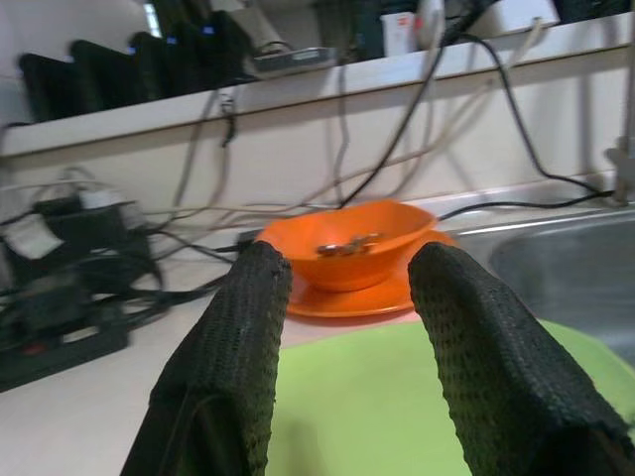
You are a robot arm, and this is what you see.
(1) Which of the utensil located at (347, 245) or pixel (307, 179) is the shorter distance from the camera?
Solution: The utensil located at (347, 245).
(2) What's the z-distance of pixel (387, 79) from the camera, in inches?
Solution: About 20.7 inches.
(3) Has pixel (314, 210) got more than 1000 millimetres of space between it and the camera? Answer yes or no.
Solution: No.
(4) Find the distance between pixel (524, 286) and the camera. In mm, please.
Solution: About 496 millimetres.
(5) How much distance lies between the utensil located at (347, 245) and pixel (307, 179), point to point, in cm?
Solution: About 27.2 centimetres.
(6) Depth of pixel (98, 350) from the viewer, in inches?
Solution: About 14.4 inches.
